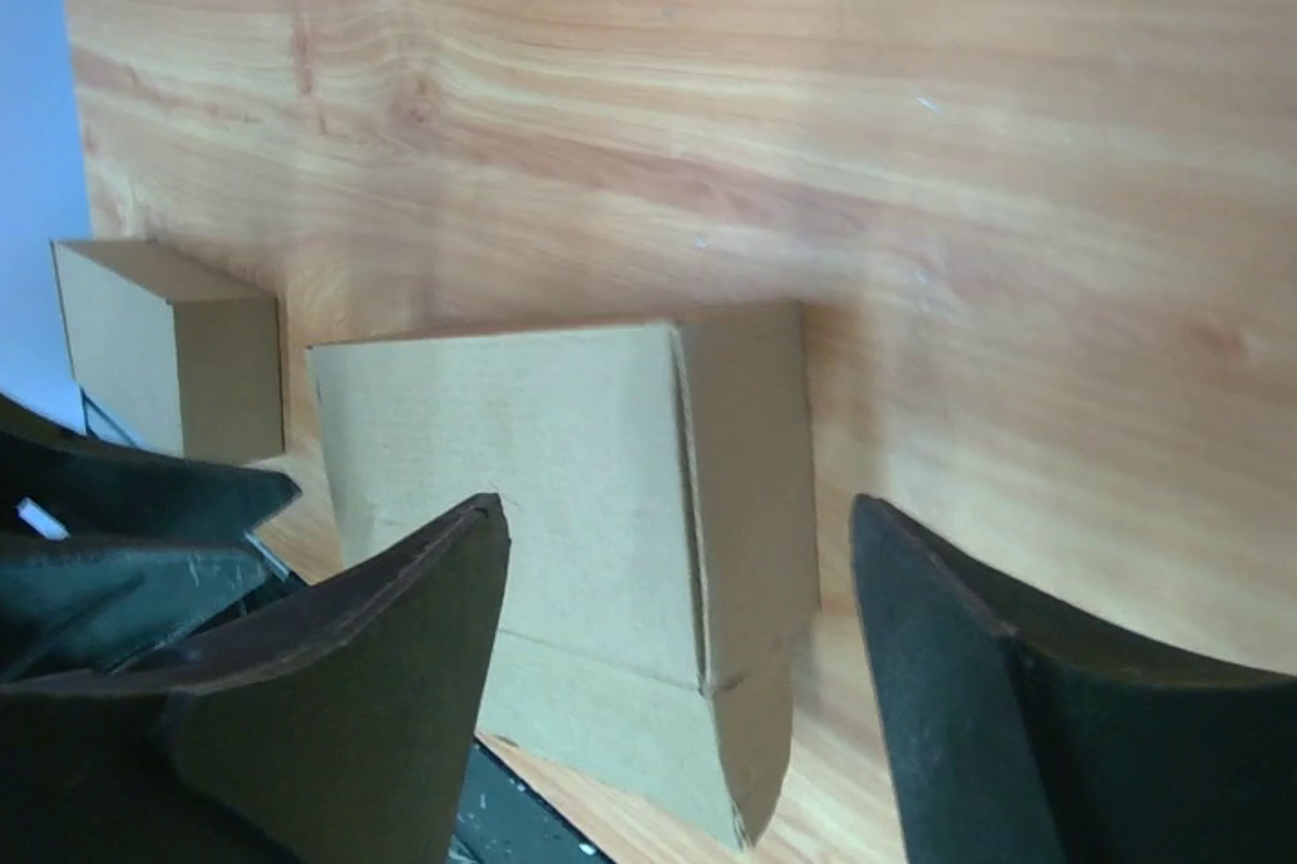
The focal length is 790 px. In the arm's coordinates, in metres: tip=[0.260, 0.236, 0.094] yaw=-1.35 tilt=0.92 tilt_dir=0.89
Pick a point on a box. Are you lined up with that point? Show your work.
Box: at (627, 424)
Spot straight below the gripper: (854, 437)
Error right in the image ~ -0.034 m
Error up in the image ~ 0.009 m
Image right, in the arm's axes = (cos(yaw), sin(yaw)) = (cos(-1.35), sin(-1.35)) = (0.219, -0.976)
Image up, in the arm's axes = (-sin(yaw), cos(yaw)) = (0.976, 0.219)
Move = error right * image right + error up * image up = -0.034 * (0.219, -0.976) + 0.009 * (0.976, 0.219) = (0.001, 0.035) m
New position = tip + move = (0.260, 0.236) + (0.001, 0.035) = (0.261, 0.271) m
Distance to move = sqrt(0.001**2 + 0.035**2) = 0.035 m
Lined up (within 0.02 m)? 0.035 >= 0.02, so no
